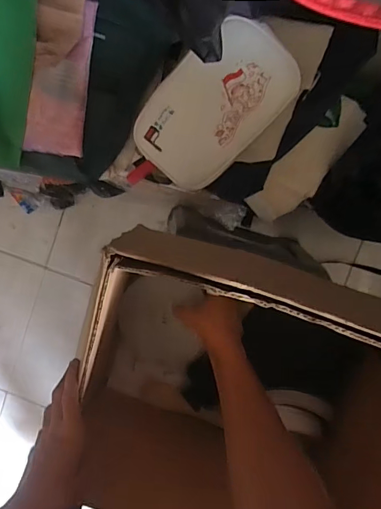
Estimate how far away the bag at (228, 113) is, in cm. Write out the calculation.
Opposite edges: (276, 37), (153, 165)
Actual span ≈ 26.4 cm
Apparent span = √((276 - 153)² + (165 - 37)²) = 178 px
Focal length ≈ 420 px
Depth = focal length × actual span / apparent span = 420 × 26.4 / 178 = 62.3 cm
